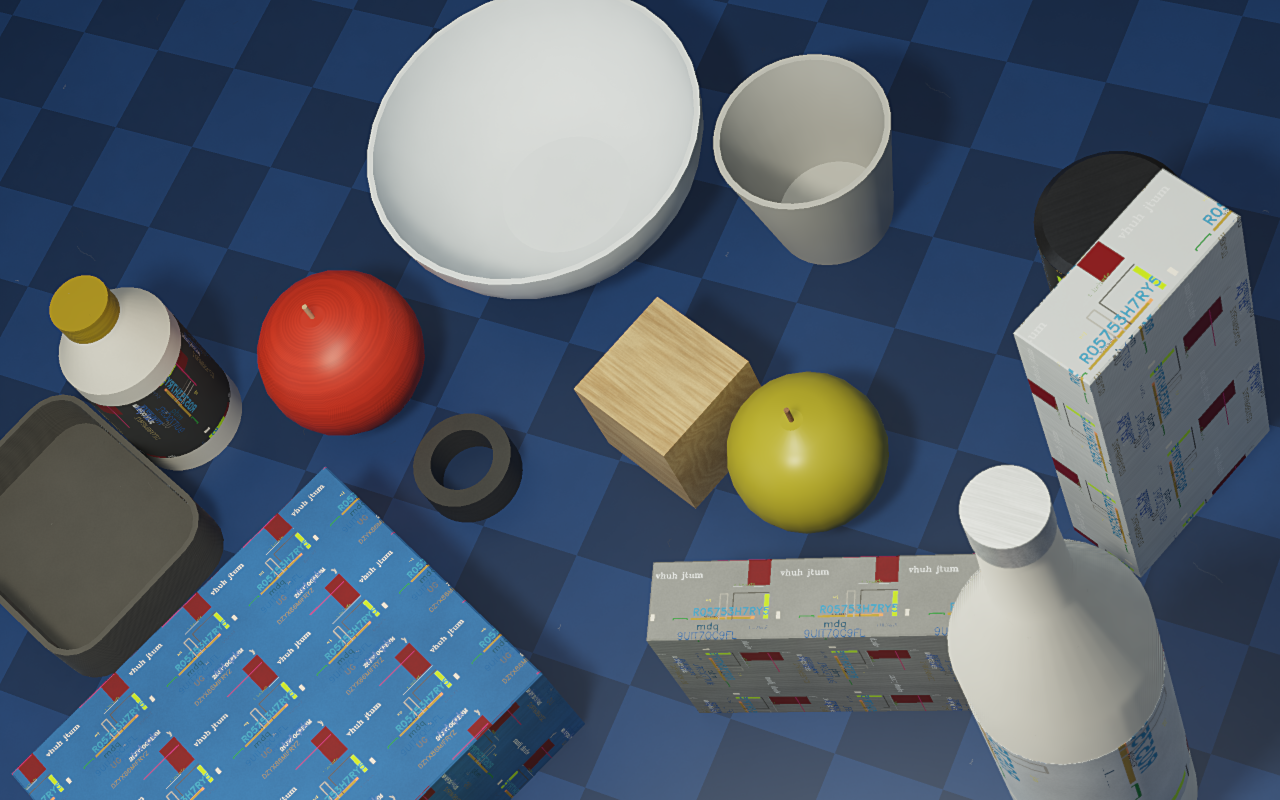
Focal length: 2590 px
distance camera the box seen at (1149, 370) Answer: 101.8 cm
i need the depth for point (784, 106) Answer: 125.0 cm
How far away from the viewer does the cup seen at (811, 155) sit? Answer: 127.9 cm
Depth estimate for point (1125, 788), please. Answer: 99.9 cm
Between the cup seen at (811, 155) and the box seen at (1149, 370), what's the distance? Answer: 30.6 cm
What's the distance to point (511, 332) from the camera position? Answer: 129.5 cm
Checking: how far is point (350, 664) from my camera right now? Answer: 115.9 cm
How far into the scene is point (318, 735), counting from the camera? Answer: 114.7 cm
